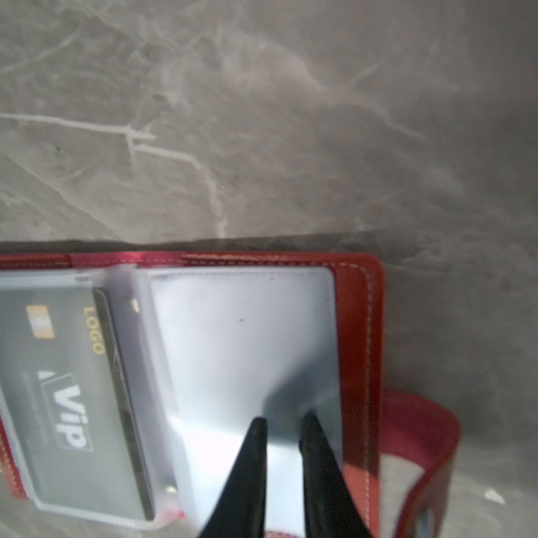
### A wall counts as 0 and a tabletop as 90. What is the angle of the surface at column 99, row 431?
88 deg

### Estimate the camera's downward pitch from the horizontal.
68 deg

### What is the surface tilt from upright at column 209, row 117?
90 deg

